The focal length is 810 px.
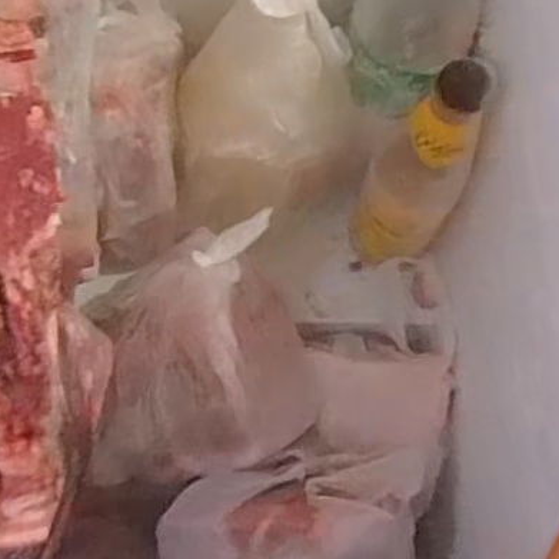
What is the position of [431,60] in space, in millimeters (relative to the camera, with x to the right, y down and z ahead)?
(122, -176, 656)

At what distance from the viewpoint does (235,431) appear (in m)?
0.653

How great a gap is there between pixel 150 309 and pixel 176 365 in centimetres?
4.8

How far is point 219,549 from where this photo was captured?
626mm

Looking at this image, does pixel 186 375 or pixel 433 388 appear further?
pixel 433 388

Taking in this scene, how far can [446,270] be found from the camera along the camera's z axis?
78.3 centimetres

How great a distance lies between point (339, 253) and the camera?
2.717ft

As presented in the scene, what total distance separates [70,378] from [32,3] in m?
0.276

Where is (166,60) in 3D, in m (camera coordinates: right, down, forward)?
(-0.099, -0.192, 0.697)

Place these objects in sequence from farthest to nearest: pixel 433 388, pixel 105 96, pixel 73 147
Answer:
pixel 433 388 → pixel 105 96 → pixel 73 147

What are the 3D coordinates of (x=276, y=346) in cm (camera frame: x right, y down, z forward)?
(-0.3, 5.9, 71.3)

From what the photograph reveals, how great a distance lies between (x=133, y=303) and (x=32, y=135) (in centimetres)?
22.9

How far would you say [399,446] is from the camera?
0.730 meters

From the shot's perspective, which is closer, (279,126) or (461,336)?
(279,126)

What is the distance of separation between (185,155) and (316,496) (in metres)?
0.305

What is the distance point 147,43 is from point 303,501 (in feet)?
1.303

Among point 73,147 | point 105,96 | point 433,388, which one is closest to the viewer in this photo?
point 73,147

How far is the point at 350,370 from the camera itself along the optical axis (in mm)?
751

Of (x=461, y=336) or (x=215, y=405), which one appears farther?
(x=461, y=336)

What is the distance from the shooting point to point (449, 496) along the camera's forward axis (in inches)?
30.84

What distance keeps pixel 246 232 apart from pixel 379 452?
0.774 ft

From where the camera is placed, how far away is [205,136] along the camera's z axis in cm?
68.8

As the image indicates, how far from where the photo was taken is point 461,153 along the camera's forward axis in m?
0.655
